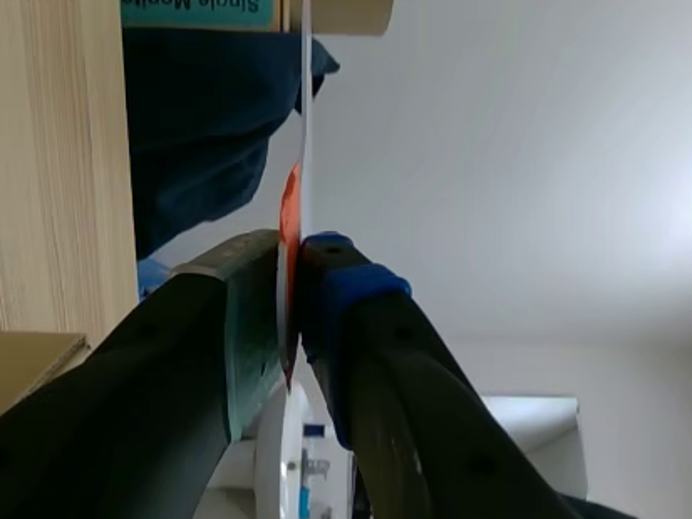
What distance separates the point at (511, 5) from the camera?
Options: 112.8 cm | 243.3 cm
112.8 cm
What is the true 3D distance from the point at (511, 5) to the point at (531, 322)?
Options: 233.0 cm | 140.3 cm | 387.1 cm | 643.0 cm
140.3 cm
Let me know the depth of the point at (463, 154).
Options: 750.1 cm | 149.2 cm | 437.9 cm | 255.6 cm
149.2 cm
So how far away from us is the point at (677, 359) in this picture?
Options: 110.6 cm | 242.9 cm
242.9 cm
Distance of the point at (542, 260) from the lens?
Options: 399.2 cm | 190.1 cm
190.1 cm
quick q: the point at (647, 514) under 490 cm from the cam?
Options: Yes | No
Yes
